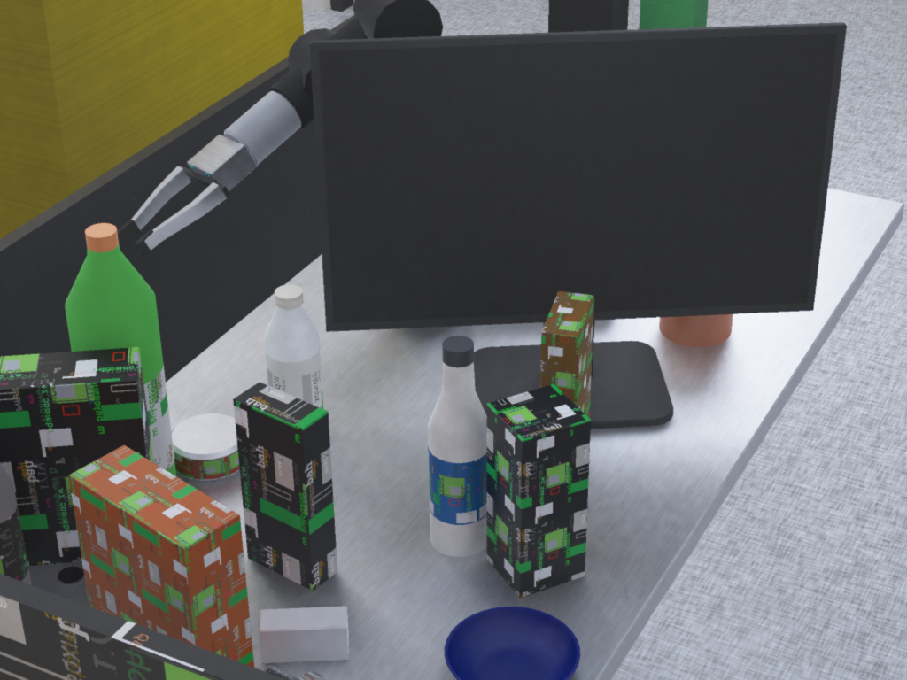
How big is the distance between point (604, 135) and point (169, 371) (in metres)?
0.839

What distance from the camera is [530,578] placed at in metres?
1.628

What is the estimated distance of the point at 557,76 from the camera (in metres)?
1.744

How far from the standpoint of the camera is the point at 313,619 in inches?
61.07

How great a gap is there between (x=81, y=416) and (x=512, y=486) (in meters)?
0.412

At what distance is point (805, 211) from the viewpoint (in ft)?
6.055

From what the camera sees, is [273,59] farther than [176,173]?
Yes

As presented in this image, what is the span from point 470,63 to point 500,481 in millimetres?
435

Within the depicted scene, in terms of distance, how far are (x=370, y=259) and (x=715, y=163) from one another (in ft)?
1.260

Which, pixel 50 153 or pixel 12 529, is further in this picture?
pixel 50 153

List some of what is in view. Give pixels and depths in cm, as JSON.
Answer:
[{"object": "box", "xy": [537, 489], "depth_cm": 157.6}]

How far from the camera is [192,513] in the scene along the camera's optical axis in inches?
55.59

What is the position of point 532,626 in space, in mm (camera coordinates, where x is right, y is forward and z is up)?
(74, 1577, -267)

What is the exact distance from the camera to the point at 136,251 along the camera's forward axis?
221.9 centimetres

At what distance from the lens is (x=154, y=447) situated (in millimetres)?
1723

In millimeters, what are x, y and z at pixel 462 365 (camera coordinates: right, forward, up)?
(9, 1591, -24)

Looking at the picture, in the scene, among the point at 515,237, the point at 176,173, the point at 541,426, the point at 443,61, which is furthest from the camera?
the point at 176,173

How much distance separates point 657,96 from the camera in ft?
5.785
